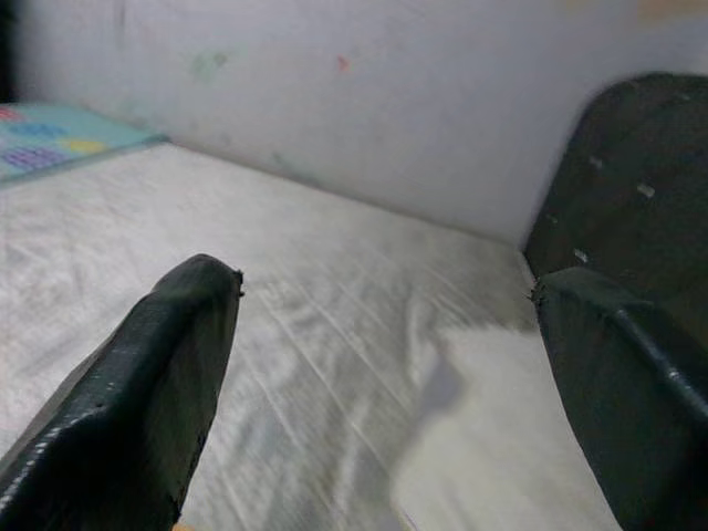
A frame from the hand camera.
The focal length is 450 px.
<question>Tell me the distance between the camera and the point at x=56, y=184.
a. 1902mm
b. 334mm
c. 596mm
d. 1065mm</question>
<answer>d.</answer>
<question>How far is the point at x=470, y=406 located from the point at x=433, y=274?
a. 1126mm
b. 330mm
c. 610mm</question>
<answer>c.</answer>
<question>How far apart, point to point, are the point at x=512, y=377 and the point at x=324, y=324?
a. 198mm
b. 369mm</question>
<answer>b.</answer>
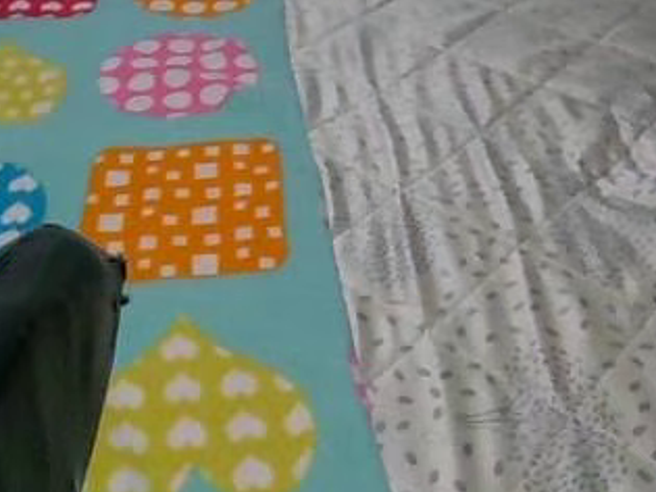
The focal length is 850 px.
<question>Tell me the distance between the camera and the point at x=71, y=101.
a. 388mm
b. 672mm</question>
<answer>b.</answer>
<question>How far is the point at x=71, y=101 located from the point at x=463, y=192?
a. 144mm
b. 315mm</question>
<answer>b.</answer>
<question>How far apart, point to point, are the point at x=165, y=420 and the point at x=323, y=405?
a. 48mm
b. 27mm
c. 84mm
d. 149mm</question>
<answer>c.</answer>
